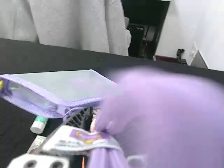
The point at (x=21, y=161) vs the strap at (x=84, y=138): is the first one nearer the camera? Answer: Yes.
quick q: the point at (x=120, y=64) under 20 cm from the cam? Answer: No.
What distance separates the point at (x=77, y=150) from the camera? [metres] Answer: Roughly 0.102 m.
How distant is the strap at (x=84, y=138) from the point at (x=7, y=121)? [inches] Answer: Roughly 9.4 in.
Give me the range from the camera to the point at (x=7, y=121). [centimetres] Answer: Roughly 28.4 cm.
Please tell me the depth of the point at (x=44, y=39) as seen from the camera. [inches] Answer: Roughly 21.7 in.
